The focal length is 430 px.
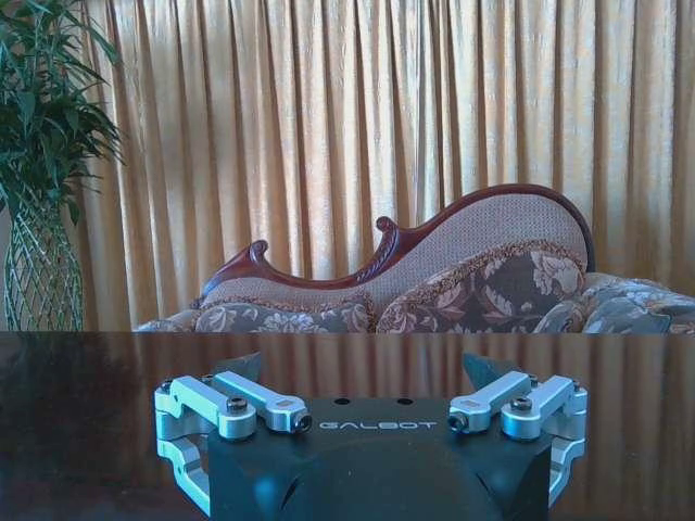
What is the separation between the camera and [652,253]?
2.120 metres

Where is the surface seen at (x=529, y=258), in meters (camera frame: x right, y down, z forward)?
(0.638, -0.016, 1.443)

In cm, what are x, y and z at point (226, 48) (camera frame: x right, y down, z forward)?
(-65.0, -121.0, 236.8)

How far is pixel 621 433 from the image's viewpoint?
336mm

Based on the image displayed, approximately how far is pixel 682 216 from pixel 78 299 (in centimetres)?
301.3

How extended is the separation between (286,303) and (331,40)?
1.482 meters

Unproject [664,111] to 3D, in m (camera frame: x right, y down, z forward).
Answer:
(1.567, -0.743, 2.049)

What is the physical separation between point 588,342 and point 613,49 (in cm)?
216.6

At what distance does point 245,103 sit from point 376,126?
758 millimetres

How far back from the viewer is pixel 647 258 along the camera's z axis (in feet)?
7.009

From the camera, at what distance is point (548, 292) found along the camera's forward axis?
1.406 meters

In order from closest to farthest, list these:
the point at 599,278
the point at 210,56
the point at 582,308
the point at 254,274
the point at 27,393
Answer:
1. the point at 27,393
2. the point at 582,308
3. the point at 599,278
4. the point at 254,274
5. the point at 210,56

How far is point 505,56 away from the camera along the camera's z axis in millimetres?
2163

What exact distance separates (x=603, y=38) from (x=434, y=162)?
0.998m

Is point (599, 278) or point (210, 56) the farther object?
point (210, 56)

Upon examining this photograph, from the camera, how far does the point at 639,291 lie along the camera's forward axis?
1255 millimetres

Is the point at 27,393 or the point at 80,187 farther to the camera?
the point at 80,187

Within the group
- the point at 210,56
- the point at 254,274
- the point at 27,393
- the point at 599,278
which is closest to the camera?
the point at 27,393

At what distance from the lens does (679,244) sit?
2103mm

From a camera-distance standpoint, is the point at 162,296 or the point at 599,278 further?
the point at 162,296

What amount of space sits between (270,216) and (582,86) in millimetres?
1752

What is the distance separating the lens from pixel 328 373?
48.9cm

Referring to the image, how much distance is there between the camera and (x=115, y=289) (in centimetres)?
263.9
